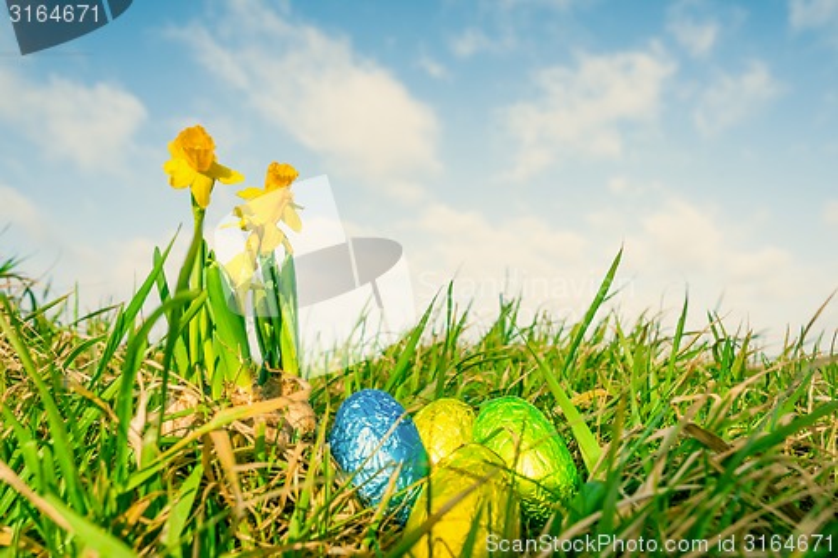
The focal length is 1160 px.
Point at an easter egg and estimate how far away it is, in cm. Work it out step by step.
Location: (379, 449)
Opposite edges: (354, 394), (406, 518)
Size in pixels = sqrt((406 - 354)**2 + (518 - 394)**2) = 134 px
True size ~ 4.3 cm
Depth = focal length * true size / size in pixels = 1160 * 4.3 / 134 = 37.2 cm
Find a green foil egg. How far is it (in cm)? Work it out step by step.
Location: (528, 454)
Opposite edges: (493, 399), (560, 503)
Size in pixels = sqrt((560 - 493)**2 + (503 - 399)**2) = 124 px
True size ~ 4.0 cm
Depth = focal length * true size / size in pixels = 1160 * 4.0 / 124 = 37.4 cm
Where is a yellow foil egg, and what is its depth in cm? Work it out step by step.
Location: (465, 506)
Opposite edges: (428, 557), (500, 458)
Size in pixels = sqrt((500 - 428)**2 + (557 - 458)**2) = 122 px
True size ~ 3.6 cm
Depth = focal length * true size / size in pixels = 1160 * 3.6 / 122 = 34.2 cm
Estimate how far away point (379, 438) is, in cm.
37.5
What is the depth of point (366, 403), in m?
0.389
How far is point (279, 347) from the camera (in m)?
0.423
